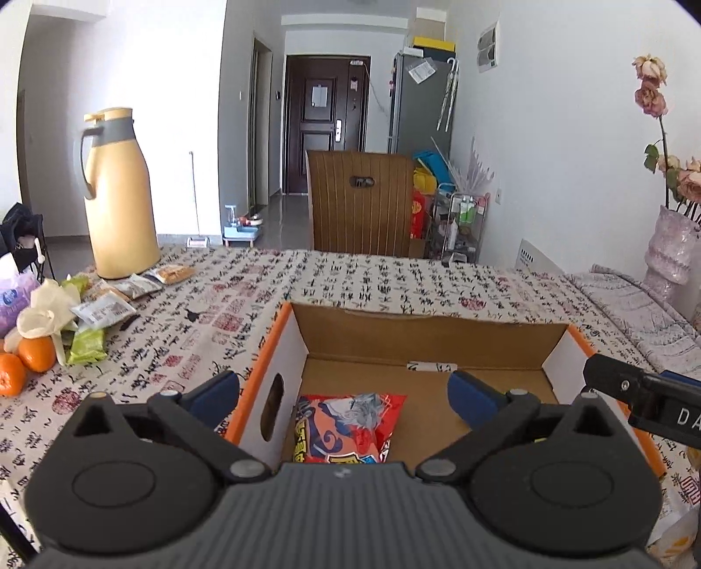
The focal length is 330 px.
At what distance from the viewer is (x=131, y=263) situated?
0.498m

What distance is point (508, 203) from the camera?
5.205 feet

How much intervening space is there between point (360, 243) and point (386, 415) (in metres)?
0.957

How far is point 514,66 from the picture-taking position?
1319 mm

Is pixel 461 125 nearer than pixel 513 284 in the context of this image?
No

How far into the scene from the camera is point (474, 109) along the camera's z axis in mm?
2023

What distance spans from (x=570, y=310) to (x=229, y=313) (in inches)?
22.29

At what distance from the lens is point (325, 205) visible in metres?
1.085

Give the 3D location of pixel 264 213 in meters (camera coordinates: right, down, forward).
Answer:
(-0.892, -0.887, 3.508)

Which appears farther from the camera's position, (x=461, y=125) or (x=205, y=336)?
(x=461, y=125)

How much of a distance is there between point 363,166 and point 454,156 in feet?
6.066

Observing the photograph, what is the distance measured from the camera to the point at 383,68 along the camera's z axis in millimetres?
3661

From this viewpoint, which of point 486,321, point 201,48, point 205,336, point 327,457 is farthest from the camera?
point 201,48

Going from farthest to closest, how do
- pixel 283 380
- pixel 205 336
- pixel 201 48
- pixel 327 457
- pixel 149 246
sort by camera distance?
1. pixel 201 48
2. pixel 149 246
3. pixel 205 336
4. pixel 283 380
5. pixel 327 457

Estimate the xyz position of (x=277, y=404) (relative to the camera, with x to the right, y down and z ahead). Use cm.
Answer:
(-5.6, 9.3, 25.8)

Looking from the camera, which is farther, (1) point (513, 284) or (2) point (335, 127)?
(2) point (335, 127)

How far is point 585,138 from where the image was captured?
877 mm

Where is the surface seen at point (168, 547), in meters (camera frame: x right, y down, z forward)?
(-0.027, 0.039, 0.033)

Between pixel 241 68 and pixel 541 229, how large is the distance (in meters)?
2.848

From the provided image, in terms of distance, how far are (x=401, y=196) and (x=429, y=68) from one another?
2.090 metres

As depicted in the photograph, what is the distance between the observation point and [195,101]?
2.111 meters

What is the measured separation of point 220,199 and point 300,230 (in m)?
0.821

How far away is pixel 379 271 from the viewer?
578 mm
